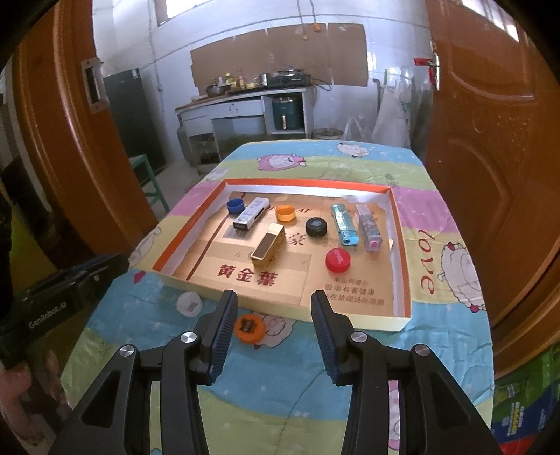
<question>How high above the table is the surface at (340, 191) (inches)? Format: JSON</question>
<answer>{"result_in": 0.7}</answer>
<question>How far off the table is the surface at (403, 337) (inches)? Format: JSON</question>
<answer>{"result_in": 0.0}</answer>
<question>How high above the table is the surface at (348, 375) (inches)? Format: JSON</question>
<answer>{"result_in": 4.9}</answer>
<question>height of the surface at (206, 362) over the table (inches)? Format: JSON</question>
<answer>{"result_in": 5.1}</answer>
